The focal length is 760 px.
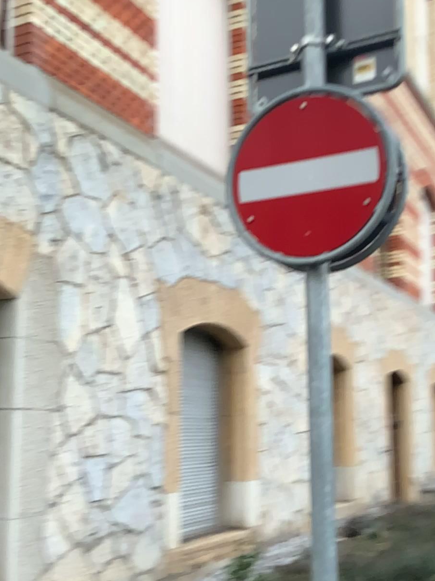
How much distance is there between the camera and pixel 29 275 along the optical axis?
489 cm

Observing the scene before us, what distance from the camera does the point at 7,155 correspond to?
4908 mm

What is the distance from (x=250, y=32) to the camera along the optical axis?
283 cm

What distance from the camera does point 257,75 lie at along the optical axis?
276 cm
